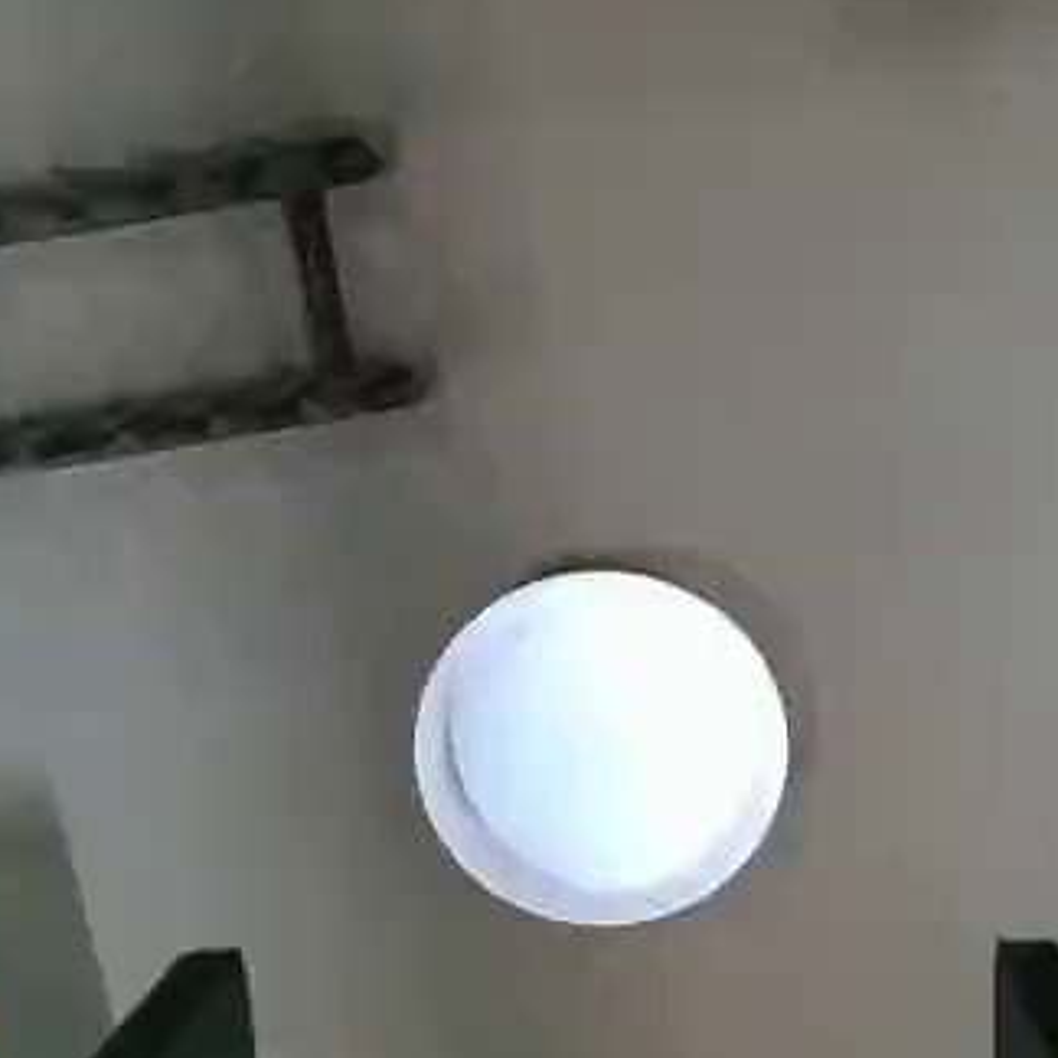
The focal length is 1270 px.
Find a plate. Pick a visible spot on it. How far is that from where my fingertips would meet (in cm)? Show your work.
Where the fingertips would meet: at (633, 951), depth ≈ 15.6 cm
Plate: at (602, 739), depth ≈ 64.5 cm
Ahead = object depth − fingertip depth = 64.5 − 15.6 = 48.9 cm
Right of the fingertips ≈ -4.3 cm
Down from the fingertips ≈ 6.3 cm
Total distance = √(ahead² + right² + down²) = √(48.9² + (-4.3)² + 6.3²) = 49.5 cm
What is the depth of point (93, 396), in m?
0.607
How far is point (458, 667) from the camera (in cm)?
63.4
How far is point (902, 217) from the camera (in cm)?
60.6
